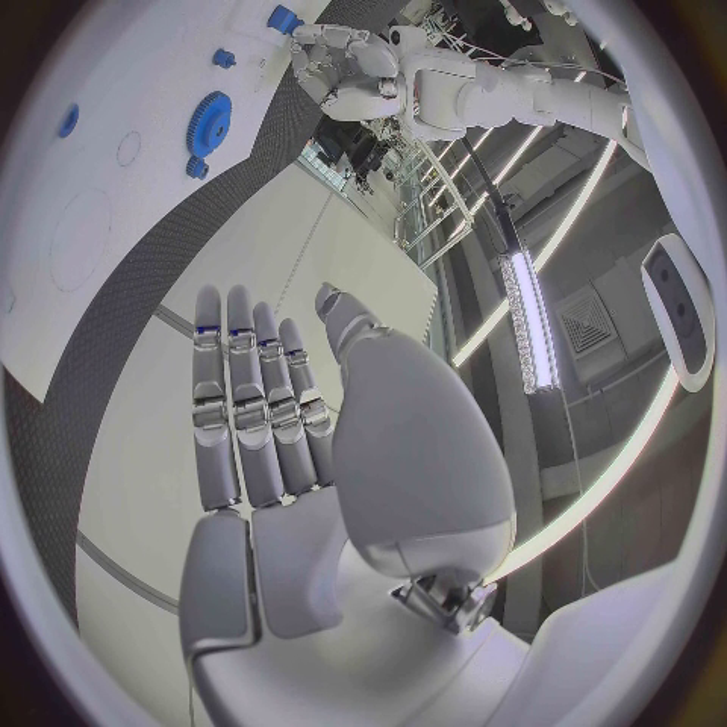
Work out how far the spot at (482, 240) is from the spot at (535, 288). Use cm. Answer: Around 212.3 centimetres.
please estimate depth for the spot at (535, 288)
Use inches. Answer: Roughly 17.7 inches from the viewpoint.
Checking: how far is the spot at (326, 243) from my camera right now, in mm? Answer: I'd estimate 957 millimetres.
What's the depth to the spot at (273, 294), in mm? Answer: Roughly 905 millimetres from the viewpoint.
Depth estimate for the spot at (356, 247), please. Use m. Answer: 1.020 metres, roughly.
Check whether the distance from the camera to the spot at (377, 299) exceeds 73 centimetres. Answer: Yes.
